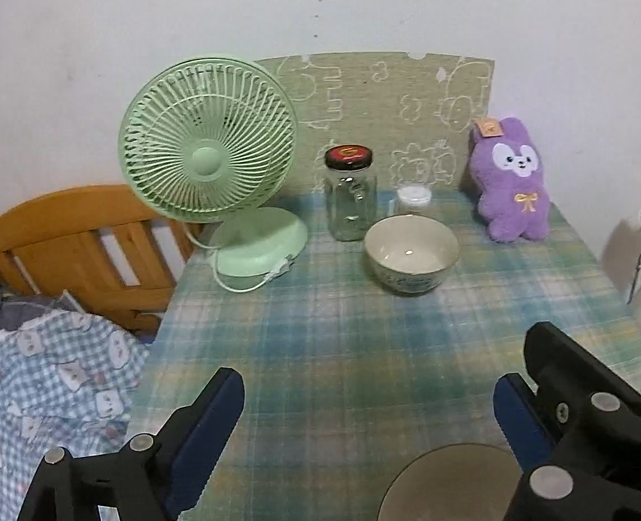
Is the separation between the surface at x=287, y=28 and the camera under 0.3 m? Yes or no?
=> No.
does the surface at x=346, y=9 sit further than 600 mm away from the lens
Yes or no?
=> No.
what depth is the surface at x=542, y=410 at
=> The depth is 6.9 cm.
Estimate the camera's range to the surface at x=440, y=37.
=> Roughly 45.2 cm.
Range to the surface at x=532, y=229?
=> It's about 49.6 cm away.
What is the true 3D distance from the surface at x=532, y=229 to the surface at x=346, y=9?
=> Around 47.4 cm, point to point.
